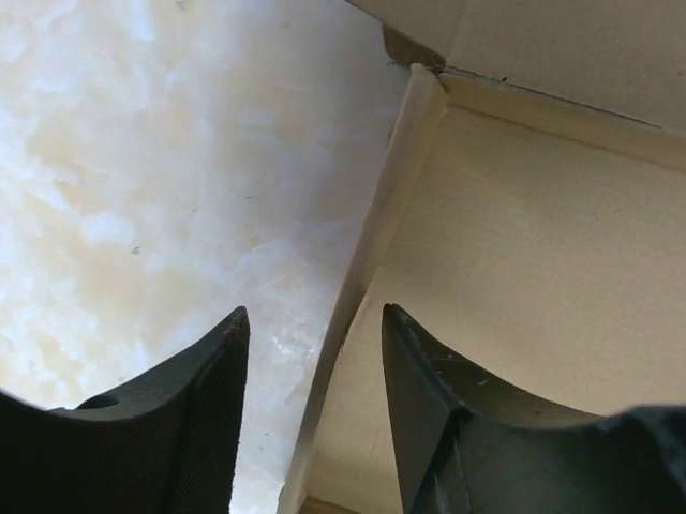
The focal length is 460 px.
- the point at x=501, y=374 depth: 0.189 m
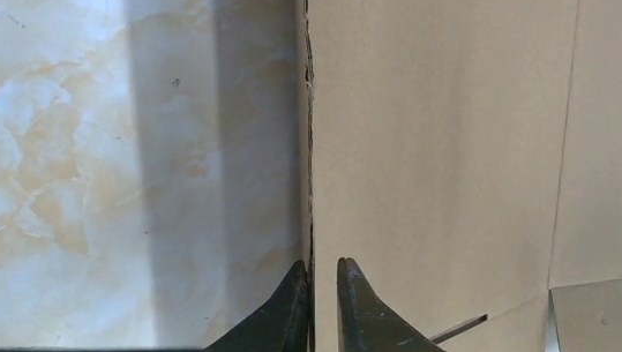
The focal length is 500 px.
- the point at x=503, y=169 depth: 0.254 m
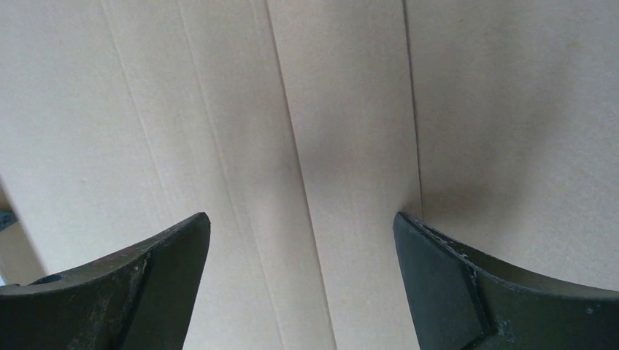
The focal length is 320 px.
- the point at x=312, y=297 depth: 0.188 m
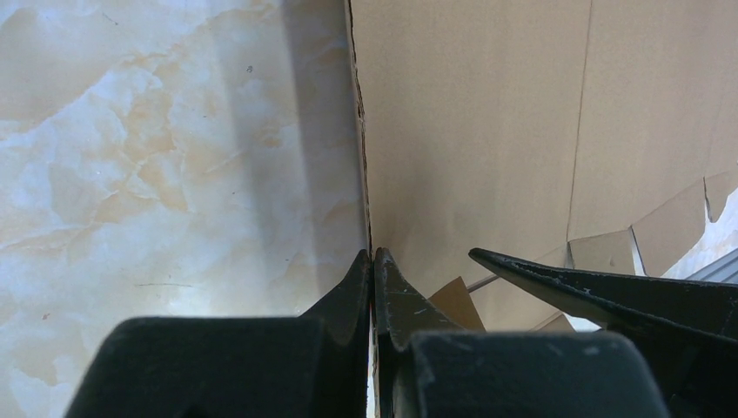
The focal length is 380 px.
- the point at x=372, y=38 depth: 0.165 m
